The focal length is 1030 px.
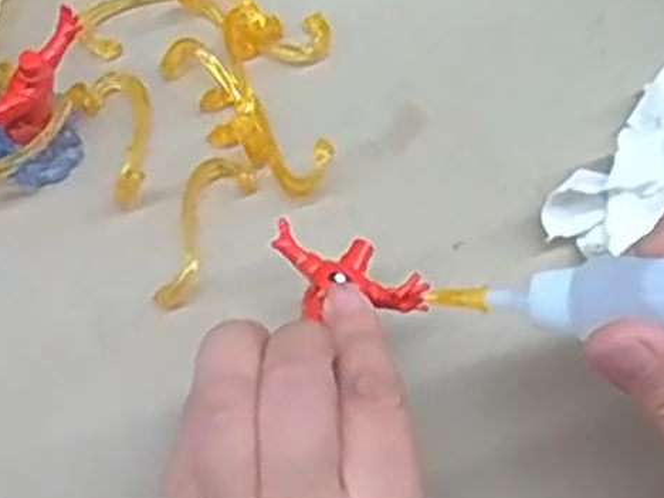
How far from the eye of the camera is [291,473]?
237mm

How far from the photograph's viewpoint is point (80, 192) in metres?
0.348

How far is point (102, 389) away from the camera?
31.7 centimetres

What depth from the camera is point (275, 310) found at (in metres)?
0.332

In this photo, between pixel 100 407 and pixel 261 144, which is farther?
pixel 261 144

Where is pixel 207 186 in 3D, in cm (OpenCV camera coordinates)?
(-4.2, -2.1, 34.4)

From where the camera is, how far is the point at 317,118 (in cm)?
36.5

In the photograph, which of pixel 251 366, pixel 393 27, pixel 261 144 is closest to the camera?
pixel 251 366

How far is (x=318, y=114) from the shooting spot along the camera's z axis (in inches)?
14.42

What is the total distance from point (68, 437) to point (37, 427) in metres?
0.010

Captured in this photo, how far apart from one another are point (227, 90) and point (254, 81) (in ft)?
0.044

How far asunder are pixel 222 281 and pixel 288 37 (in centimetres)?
10.5

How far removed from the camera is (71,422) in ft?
1.027

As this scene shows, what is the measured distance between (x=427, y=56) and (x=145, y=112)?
0.345ft

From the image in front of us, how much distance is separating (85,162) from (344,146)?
9.0 centimetres

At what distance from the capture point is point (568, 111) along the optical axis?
0.373 metres

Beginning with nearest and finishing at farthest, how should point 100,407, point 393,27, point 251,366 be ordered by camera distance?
1. point 251,366
2. point 100,407
3. point 393,27

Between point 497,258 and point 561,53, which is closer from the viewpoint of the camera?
point 497,258

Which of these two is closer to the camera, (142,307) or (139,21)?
(142,307)

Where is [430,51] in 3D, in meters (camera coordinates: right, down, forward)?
(0.036, -0.072, 0.381)

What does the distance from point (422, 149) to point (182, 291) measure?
99 millimetres

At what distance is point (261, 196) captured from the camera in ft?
1.139

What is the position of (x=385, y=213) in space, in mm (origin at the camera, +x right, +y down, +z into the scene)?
(18, -12, 348)
